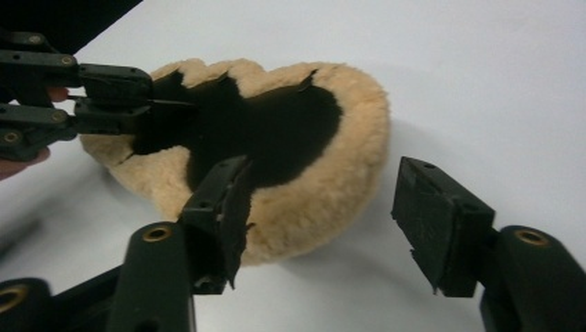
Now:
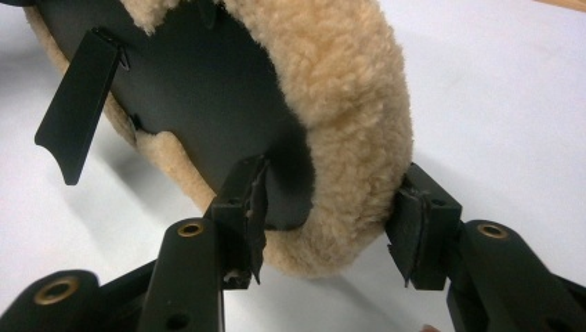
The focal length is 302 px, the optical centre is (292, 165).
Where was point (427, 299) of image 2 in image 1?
hidden
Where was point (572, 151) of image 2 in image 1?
[551, 101]
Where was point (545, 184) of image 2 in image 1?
[529, 133]
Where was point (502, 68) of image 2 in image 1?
[481, 44]
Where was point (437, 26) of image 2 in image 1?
[420, 20]
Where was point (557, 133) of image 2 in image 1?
[536, 89]
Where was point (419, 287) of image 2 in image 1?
on the gripper
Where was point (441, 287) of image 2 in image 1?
on the gripper
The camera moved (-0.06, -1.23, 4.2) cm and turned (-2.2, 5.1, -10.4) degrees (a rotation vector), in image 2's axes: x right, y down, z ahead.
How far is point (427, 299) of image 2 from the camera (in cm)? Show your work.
Match in image 1: hidden, so can't triangulate
Depth by eye ≈ 13.7 cm
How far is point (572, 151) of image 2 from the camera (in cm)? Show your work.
Match in image 1: (551, 101)
Lens distortion: small
Corrected for the turn = (551, 101) rotated by (2.2, -5.1, 10.4) degrees = (517, 136)
Parallax in x = 517 − 572 = -55 px
Pixels from centre = 517 − 292 = 225 px
Depth = (focal length × move right − pixels from centre × move ahead) / parallax = (302 × (-0.06) − 225 × 4.2) / (-55) = (-18.12 − 945) / (-55) = -963.12 / (-55) = 17.5 cm
